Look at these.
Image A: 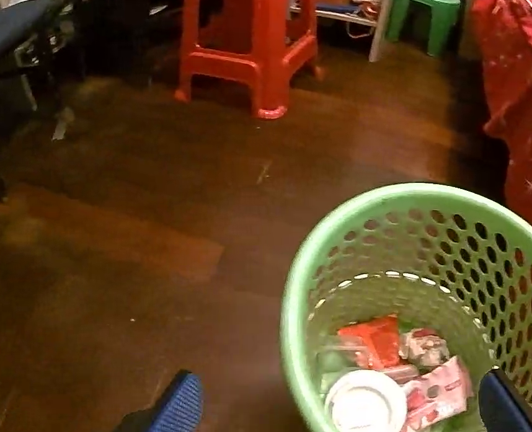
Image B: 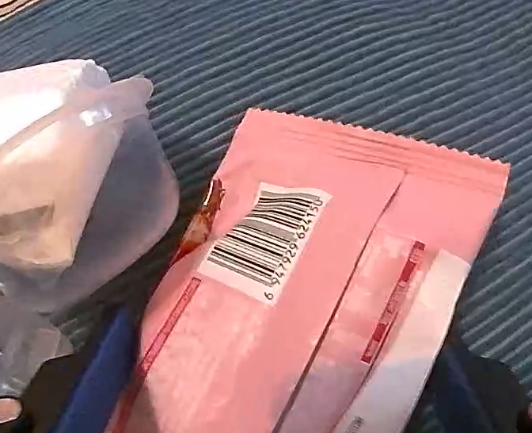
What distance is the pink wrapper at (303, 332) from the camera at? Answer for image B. ~10.0 cm
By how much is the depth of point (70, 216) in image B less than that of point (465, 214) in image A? 22.9 cm
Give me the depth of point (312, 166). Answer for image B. ~12.1 cm
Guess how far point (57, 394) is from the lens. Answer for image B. ~7.9 cm
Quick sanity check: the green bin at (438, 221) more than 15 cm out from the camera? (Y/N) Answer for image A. Y
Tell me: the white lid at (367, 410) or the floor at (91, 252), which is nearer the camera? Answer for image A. the white lid
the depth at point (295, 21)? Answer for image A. ~112.2 cm
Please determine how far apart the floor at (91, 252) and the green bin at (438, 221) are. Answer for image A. ~71.9 cm
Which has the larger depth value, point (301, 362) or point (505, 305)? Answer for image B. point (505, 305)
